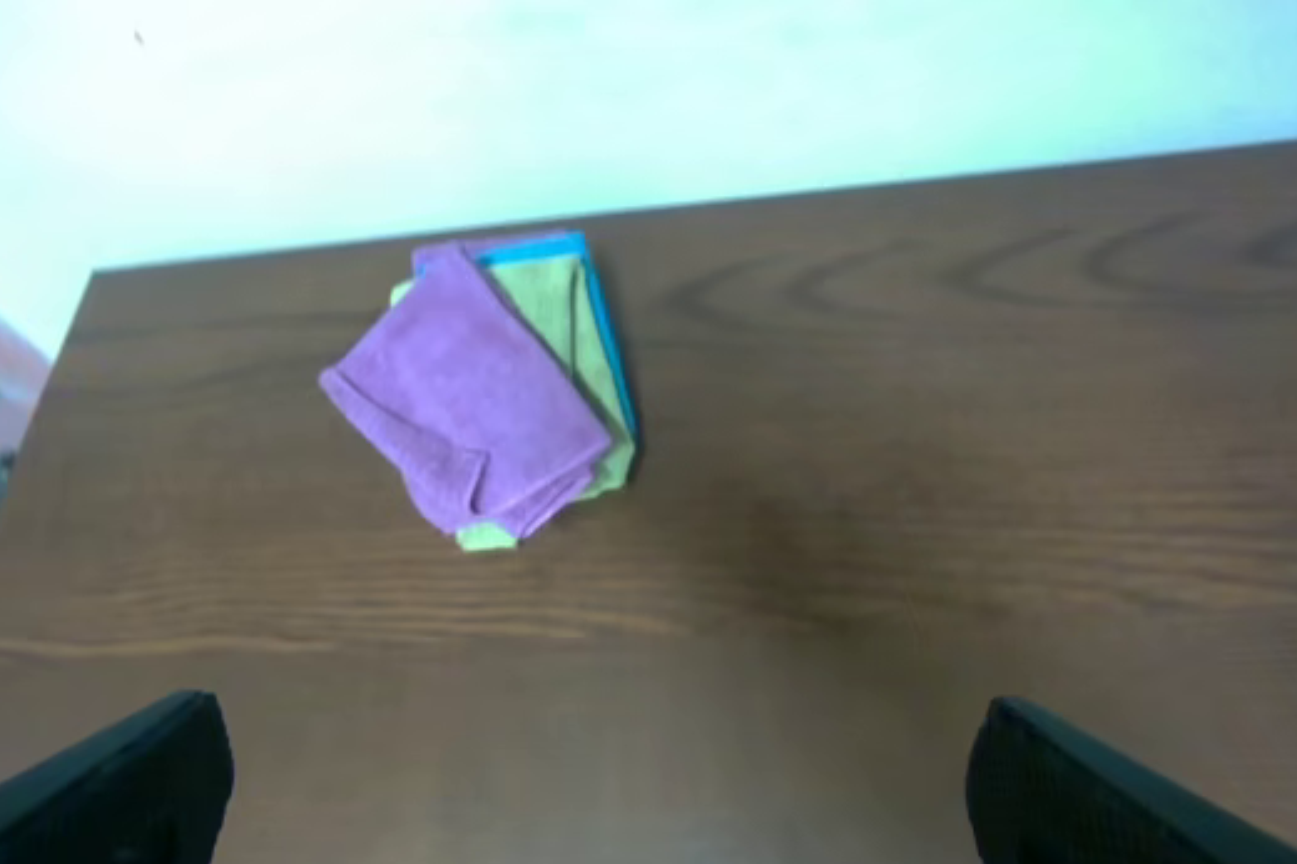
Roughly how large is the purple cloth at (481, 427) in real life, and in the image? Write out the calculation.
Physical size ≈ 16.0 cm
Edges: (386, 313), (553, 513)
Size in the image = sqrt((553 - 386)^2 + (513 - 313)^2) = 261 px
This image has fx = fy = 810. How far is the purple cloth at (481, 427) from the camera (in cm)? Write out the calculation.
Depth = focal length * physical size / size in the image = 810 * 16.0 / 261 = 49.7 cm
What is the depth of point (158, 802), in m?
0.082
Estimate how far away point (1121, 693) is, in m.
0.427
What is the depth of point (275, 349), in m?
0.647
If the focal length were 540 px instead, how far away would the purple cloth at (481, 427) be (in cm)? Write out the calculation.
Depth = focal length * physical size / size in the image = 540 * 16.0 / 261 = 33.1 cm
